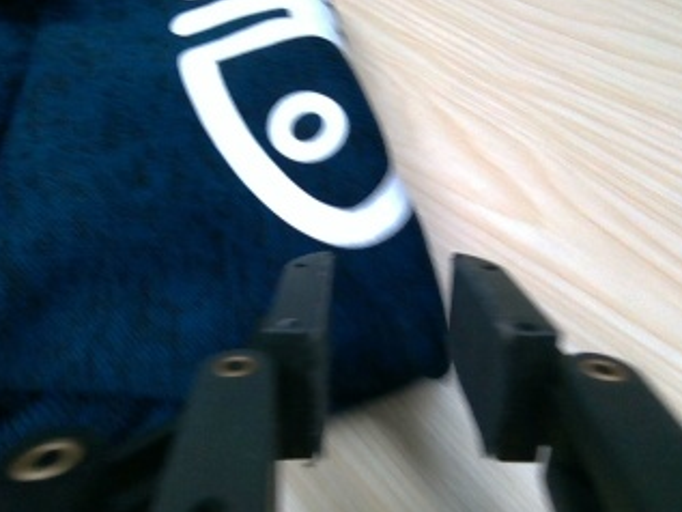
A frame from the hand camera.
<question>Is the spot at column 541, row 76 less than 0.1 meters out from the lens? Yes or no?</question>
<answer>no</answer>
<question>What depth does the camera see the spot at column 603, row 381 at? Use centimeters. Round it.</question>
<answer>about 6 centimeters</answer>
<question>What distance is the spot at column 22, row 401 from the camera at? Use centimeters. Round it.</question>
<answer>about 11 centimeters</answer>
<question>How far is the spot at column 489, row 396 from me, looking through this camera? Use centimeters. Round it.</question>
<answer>about 8 centimeters</answer>
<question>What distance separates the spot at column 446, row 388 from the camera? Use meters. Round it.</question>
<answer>about 0.13 meters</answer>
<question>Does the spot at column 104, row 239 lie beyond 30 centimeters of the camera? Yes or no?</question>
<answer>no</answer>
